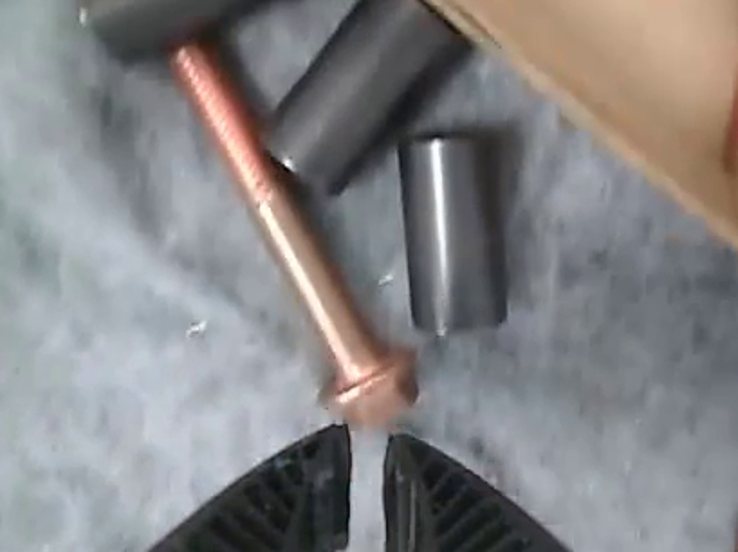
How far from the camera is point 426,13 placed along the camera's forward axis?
14.6 cm

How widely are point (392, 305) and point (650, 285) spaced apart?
0.054 m

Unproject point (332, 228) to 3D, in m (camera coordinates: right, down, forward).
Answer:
(-0.007, -0.010, 0.169)

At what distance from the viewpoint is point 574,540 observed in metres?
0.177

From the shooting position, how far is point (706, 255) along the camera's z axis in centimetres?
16.6

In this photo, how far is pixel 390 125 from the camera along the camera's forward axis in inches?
6.42

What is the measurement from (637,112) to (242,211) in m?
0.082

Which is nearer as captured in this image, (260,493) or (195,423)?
(260,493)

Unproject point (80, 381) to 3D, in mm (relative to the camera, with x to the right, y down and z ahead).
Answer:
(-61, 22, 175)

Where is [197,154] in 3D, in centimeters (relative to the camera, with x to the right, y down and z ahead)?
(-3.4, -2.4, 16.6)

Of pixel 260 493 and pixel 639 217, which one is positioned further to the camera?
pixel 639 217

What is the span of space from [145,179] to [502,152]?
0.235 feet

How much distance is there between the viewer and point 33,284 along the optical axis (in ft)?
0.564

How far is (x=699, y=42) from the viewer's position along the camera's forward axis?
0.532 feet

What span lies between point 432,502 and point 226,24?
0.327 feet

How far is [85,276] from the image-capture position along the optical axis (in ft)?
0.561

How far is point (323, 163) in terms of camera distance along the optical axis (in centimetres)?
15.5

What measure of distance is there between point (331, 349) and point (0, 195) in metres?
0.073

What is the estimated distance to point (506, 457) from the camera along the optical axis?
17.4 cm

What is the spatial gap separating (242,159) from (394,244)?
35 mm
